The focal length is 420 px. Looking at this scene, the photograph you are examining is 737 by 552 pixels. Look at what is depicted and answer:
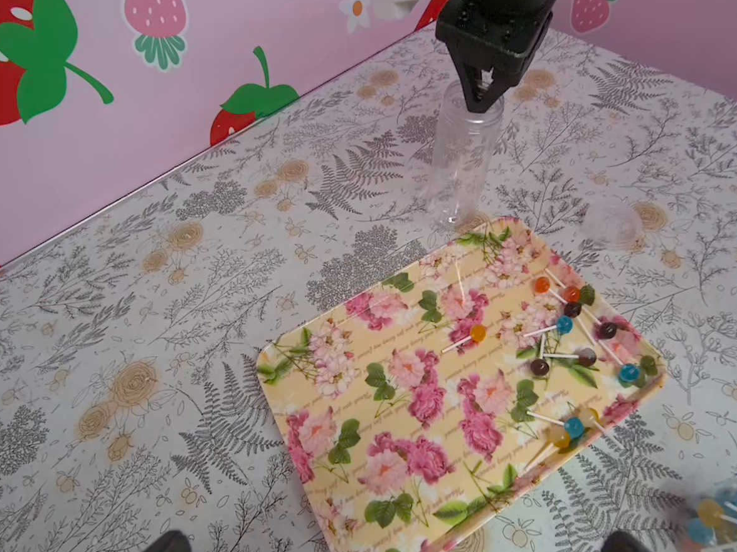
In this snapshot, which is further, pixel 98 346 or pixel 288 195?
pixel 288 195

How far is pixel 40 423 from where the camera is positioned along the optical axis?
0.387m

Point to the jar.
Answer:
(460, 160)

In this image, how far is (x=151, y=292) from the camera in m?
0.456

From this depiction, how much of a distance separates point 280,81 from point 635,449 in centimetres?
61.8

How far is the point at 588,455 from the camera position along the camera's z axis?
0.987 ft

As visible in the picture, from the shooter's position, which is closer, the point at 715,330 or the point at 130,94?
the point at 715,330

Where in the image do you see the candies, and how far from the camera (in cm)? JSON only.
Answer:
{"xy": [564, 324], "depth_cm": 35.2}

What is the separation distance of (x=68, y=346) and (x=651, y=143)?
2.171 feet

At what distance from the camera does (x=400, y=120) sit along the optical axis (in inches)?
22.37

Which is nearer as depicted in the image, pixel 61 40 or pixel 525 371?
pixel 525 371

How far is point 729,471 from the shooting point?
28.0cm

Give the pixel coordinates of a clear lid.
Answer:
(610,223)

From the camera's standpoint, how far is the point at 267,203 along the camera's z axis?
20.10 inches

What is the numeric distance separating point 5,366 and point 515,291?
1.624ft

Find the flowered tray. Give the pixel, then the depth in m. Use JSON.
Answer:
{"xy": [318, 373], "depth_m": 0.371}

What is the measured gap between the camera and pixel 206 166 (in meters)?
0.568

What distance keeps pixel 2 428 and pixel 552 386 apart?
1.580ft

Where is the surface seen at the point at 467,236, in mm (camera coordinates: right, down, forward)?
(102, -36, 424)

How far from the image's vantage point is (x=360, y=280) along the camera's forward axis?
42.7 cm

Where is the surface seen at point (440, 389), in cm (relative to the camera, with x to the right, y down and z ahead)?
(6.1, 9.0, 34.4)
